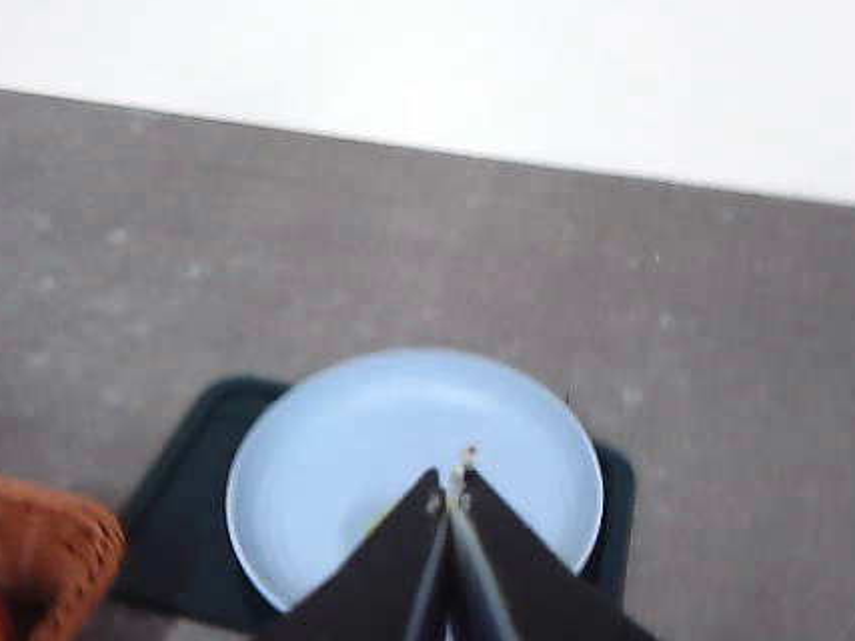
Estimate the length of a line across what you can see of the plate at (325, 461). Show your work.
Physical span ≈ 19.7 cm
Edge pixels: (227, 495), (592, 445)
Span in the image = √((592 - 227)² + (495 - 445)²) = 368 px
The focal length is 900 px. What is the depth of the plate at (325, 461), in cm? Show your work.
Depth = focal length · physical span / span in the image = 900 · 19.7 / 368 = 48.2 cm
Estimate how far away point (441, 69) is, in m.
0.765
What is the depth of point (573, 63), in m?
0.736
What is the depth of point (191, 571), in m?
0.464
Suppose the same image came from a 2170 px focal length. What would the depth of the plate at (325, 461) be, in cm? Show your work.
Depth = focal length · physical span / span in the image = 2170 · 19.7 / 368 = 116.2 cm
